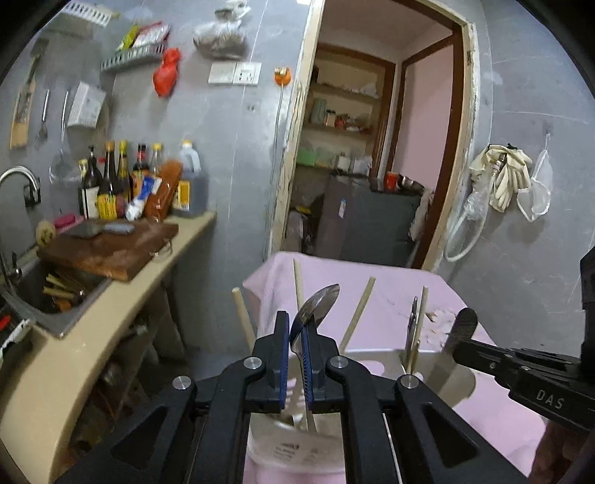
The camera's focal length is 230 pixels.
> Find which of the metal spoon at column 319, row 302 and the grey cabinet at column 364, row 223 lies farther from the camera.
the grey cabinet
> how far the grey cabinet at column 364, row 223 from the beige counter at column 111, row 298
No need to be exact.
around 1167 mm
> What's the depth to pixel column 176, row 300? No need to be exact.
around 925 mm
